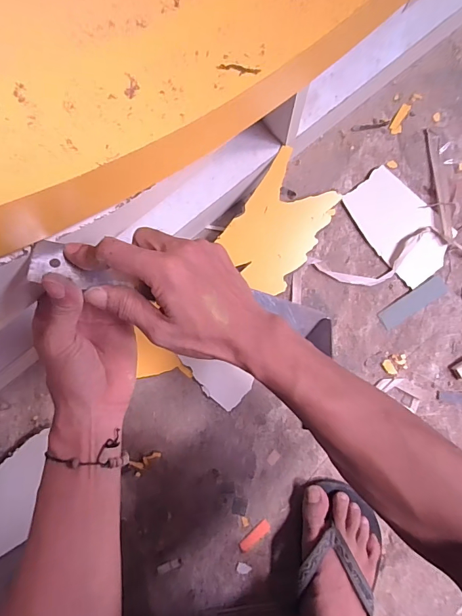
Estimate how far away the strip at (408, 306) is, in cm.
56.8
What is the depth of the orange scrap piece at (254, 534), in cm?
55.0
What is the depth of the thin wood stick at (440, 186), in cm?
57.6
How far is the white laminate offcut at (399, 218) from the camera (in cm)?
57.5
